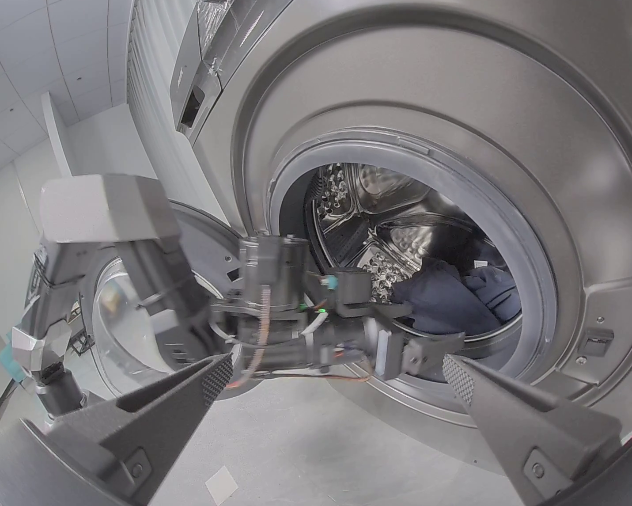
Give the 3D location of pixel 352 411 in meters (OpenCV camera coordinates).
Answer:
(0.094, 0.434, 0.553)

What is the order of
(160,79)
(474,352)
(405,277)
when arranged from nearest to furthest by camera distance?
1. (474,352)
2. (405,277)
3. (160,79)

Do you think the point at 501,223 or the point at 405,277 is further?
the point at 405,277

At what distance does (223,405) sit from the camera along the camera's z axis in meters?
0.722

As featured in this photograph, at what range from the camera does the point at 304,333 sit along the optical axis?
0.219m

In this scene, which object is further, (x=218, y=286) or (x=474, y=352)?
(x=218, y=286)

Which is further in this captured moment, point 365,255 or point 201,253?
point 365,255

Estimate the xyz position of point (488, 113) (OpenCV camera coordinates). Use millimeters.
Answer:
(79, -64, 78)

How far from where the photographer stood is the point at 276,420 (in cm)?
61.1

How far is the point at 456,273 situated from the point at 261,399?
714 millimetres

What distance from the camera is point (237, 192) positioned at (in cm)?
31.0

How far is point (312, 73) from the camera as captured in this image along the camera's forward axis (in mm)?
129

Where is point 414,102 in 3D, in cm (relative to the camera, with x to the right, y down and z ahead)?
(5.1, -8.0, 10.1)

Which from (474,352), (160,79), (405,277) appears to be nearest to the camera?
(474,352)

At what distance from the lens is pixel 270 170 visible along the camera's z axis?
0.237 metres

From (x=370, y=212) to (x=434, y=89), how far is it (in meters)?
0.482

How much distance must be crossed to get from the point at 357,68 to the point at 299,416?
770 millimetres

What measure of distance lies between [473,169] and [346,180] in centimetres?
45.9

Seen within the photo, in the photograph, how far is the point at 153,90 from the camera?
1593 mm

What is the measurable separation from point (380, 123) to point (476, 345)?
0.288 metres

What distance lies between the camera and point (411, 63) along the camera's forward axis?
8.6 centimetres

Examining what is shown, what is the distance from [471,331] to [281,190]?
1.150 ft

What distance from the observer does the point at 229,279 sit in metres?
0.346
